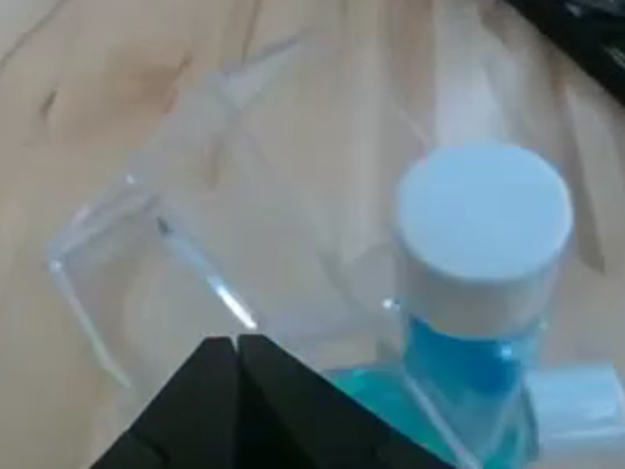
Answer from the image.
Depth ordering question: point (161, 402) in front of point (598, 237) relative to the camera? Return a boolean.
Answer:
true
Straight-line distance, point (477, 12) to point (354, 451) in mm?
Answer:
475 mm
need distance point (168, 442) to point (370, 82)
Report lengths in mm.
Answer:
315 mm
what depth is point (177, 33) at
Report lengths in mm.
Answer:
284 mm
